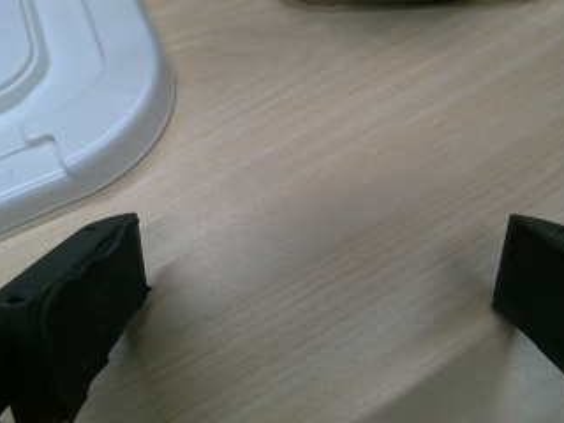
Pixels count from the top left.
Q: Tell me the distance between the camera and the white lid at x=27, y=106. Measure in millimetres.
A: 119
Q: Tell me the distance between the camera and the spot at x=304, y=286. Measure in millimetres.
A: 101
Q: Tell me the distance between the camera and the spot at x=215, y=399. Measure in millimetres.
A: 89
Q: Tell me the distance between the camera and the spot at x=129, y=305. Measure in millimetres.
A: 82
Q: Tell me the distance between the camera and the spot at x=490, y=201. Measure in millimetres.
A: 111
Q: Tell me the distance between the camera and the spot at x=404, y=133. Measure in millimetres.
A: 122
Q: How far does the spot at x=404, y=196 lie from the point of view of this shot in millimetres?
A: 112
